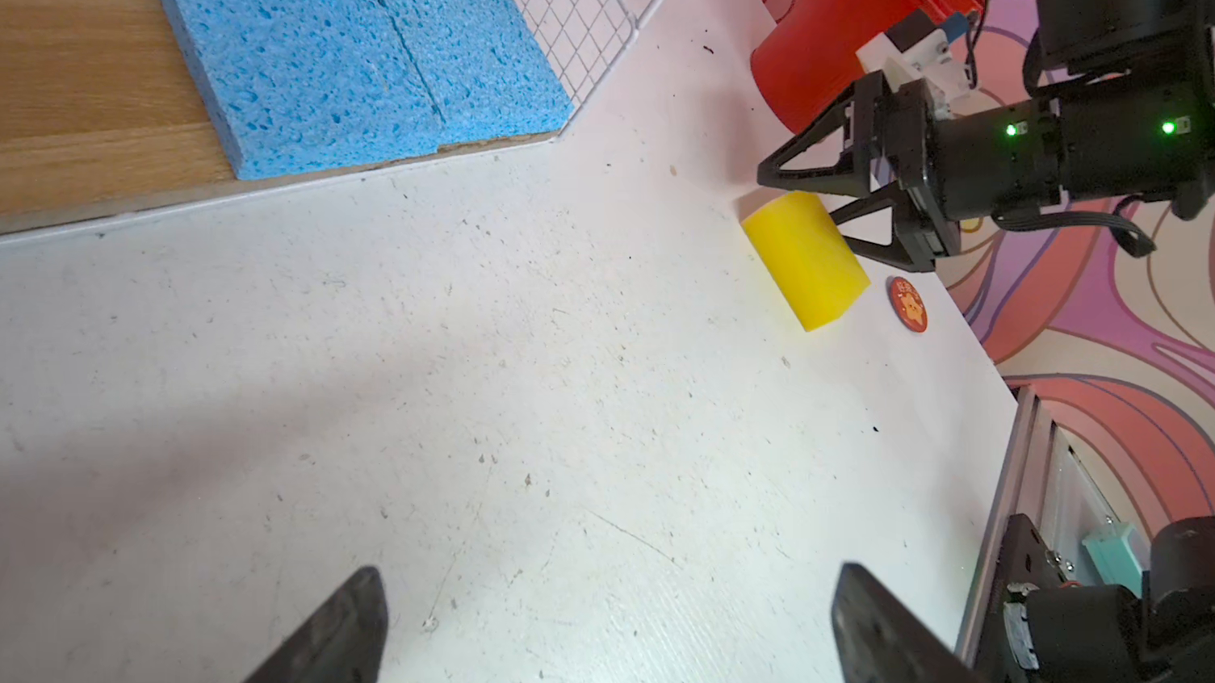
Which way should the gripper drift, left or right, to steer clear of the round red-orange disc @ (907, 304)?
Left
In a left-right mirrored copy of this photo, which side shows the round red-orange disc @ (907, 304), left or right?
Left
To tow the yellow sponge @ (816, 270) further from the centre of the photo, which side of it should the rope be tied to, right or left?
Right
